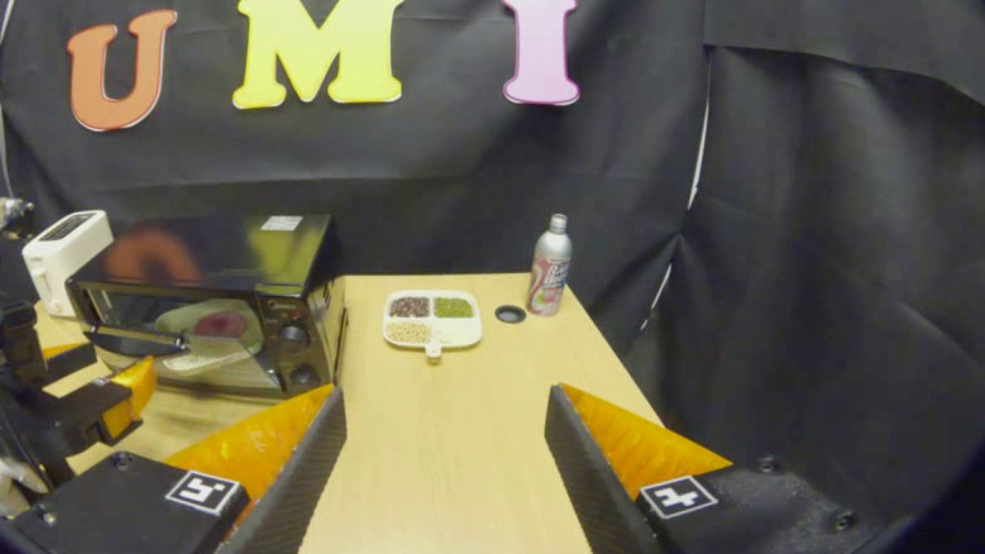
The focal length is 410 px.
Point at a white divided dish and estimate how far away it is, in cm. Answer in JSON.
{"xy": [434, 334], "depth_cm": 59.9}
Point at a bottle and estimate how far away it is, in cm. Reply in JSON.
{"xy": [551, 252], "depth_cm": 61.4}
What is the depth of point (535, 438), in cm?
41.2
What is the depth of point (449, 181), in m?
0.791
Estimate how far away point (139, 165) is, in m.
0.676
